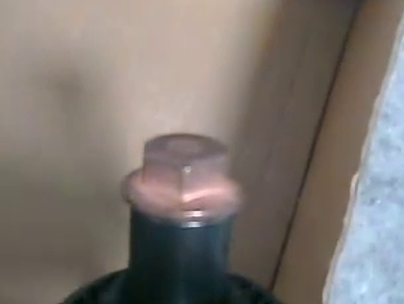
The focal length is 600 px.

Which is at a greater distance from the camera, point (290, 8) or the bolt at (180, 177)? Point (290, 8).
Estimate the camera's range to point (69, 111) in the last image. Around 0.18 m.
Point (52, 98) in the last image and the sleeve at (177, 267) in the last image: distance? Around 0.10 m.
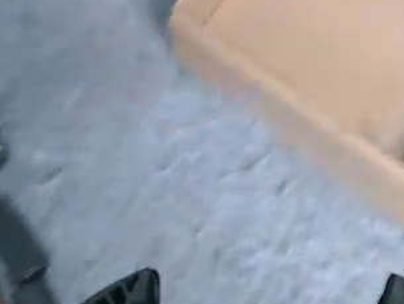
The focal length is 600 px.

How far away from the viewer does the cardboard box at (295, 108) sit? Around 0.26 m.
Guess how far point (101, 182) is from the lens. Around 0.29 m.
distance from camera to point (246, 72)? Around 0.26 m.
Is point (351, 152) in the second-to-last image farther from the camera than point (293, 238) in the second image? Nope.
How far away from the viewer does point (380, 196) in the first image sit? Around 0.18 m.
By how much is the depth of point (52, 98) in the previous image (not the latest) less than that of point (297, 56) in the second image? 0.14 m.
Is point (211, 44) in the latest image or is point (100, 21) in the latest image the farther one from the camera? Point (100, 21) in the latest image.
